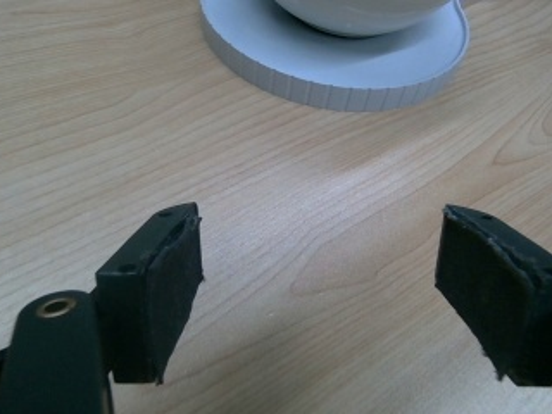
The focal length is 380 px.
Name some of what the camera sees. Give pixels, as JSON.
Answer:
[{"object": "round white bowl", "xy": [364, 14]}]

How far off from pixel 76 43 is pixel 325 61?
0.14 meters

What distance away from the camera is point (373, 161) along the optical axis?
0.18 meters

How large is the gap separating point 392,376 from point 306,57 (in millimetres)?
159

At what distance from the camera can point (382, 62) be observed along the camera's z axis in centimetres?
20.5

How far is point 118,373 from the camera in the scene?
7.1 cm

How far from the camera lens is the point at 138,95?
19.1cm

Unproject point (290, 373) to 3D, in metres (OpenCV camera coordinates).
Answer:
(0.005, 0.057, 0.127)

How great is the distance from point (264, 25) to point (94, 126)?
0.357 ft

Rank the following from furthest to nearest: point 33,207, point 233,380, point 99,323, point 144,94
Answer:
point 144,94 → point 33,207 → point 233,380 → point 99,323

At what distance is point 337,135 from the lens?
0.19 m

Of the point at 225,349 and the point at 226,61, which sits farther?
the point at 226,61

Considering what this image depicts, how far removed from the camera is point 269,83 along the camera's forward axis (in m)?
0.20

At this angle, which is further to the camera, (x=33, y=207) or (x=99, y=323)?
(x=33, y=207)

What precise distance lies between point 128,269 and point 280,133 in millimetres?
130

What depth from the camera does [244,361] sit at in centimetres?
12.8

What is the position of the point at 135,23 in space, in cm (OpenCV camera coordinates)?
(-8.4, -10.9, 22.4)

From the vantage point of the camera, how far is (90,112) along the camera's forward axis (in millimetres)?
182
